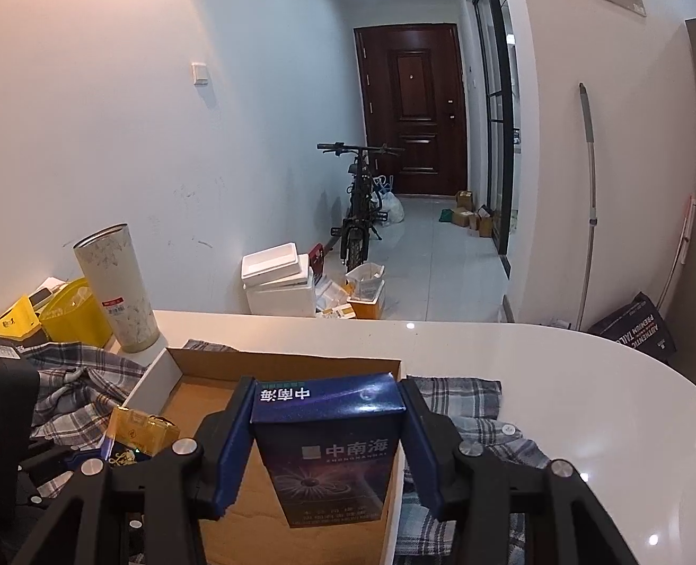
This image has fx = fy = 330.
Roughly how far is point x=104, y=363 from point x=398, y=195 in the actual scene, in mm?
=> 3899 millimetres
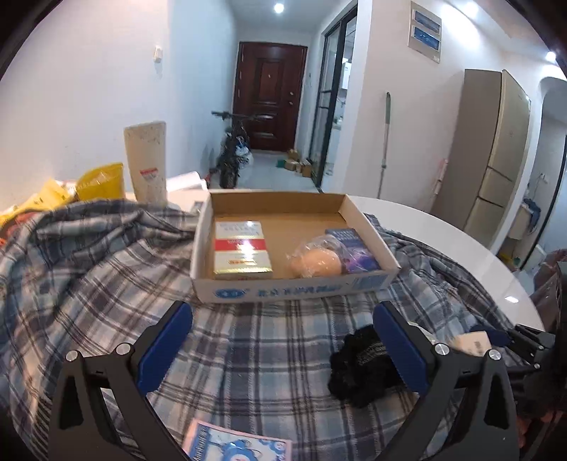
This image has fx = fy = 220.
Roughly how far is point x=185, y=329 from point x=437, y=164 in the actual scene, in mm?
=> 2029 millimetres
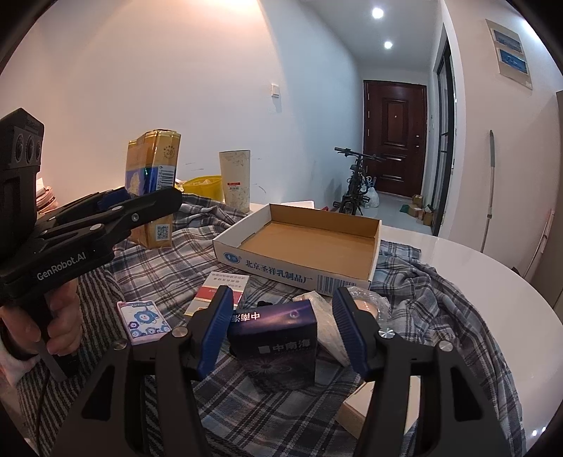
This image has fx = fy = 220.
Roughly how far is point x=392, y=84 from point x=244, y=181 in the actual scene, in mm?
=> 4055 millimetres
